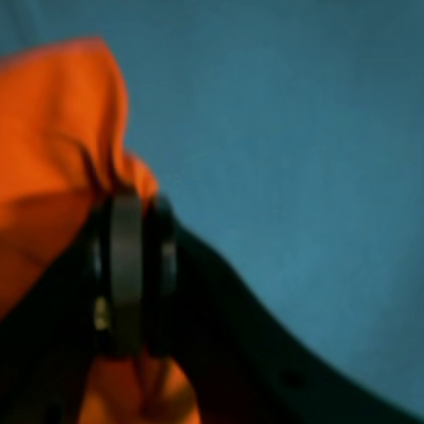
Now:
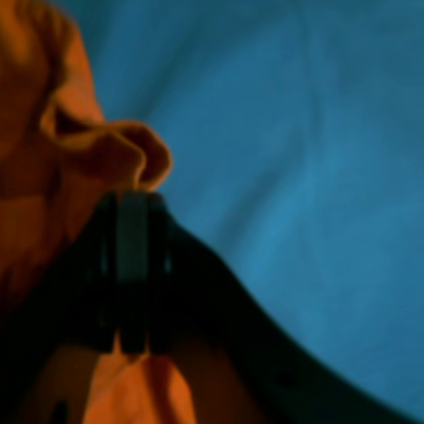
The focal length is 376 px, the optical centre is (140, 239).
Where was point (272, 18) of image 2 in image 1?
out of view
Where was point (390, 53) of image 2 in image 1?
out of view
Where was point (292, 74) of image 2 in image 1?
out of view
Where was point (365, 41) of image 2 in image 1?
out of view
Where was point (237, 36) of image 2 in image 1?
out of view
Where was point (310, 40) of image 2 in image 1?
out of view
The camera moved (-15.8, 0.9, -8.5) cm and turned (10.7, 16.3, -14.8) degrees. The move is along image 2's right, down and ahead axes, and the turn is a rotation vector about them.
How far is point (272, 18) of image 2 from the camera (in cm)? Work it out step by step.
Same point in image 1: out of view, so can't triangulate
Depth: about 20.4 cm
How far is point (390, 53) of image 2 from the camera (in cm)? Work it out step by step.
Same point in image 1: out of view, so can't triangulate
Depth: about 21.9 cm
